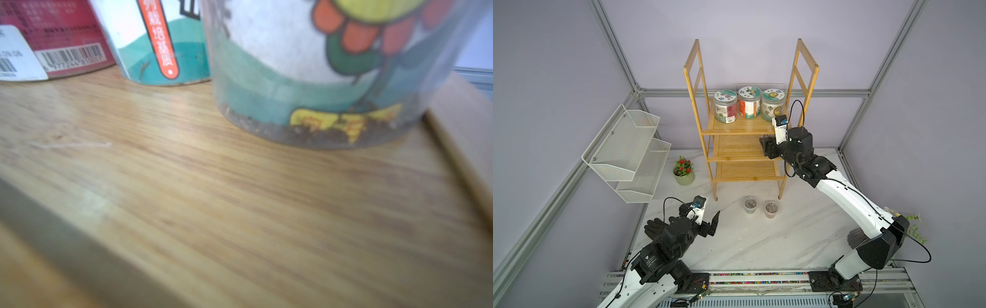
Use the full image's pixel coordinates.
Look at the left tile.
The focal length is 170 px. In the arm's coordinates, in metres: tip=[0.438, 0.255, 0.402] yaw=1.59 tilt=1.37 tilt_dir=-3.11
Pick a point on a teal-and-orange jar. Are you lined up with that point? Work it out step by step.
Teal-and-orange jar: pixel (159, 53)
Going straight down, the gripper lands at: (244, 249)
Offset right in the image ≈ -0.038 m
Offset up in the image ≈ 0.049 m
Image right, in the arm's axes = (cos(yaw), sin(yaw)) = (cos(1.59), sin(1.59)) = (-0.019, 1.000)
Image up, in the arm's axes = (-sin(yaw), cos(yaw)) = (-1.000, -0.019)
Move = offset right * image right + offset up * image up = -0.038 * (-0.019, 1.000) + 0.049 * (-1.000, -0.019) = (-0.048, -0.039) m
New position = tip + move = (0.438, 0.255) + (-0.048, -0.039) = (0.390, 0.216) m
Length of the move = sqrt((-0.048)^2 + (-0.039)^2) = 0.062 m
Lined up (within 0.02 m)? 0.062 >= 0.02, so no
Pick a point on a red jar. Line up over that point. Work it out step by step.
Red jar: pixel (67, 32)
Going straight down, the gripper lands at: (244, 249)
Offset right in the image ≈ -0.101 m
Offset up in the image ≈ 0.074 m
Image right, in the arm's axes = (cos(yaw), sin(yaw)) = (cos(1.59), sin(1.59)) = (-0.019, 1.000)
Image up, in the arm's axes = (-sin(yaw), cos(yaw)) = (-1.000, -0.019)
Move = offset right * image right + offset up * image up = -0.101 * (-0.019, 1.000) + 0.074 * (-1.000, -0.019) = (-0.072, -0.102) m
New position = tip + move = (0.438, 0.255) + (-0.072, -0.102) = (0.366, 0.153) m
Length of the move = sqrt((-0.072)^2 + (-0.102)^2) = 0.125 m
Lined up to begin with (within 0.02 m)? 0.125 >= 0.02, so no
